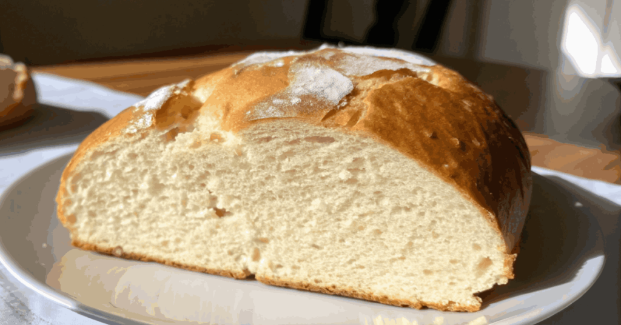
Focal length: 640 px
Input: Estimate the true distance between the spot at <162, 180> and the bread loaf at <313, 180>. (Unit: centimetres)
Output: Close to 6.5 cm.
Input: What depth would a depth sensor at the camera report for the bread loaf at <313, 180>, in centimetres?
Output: I'd estimate 25.7 cm.
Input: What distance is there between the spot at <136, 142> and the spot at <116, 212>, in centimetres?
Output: Just about 3.7 cm.
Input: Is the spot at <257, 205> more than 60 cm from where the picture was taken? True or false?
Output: false
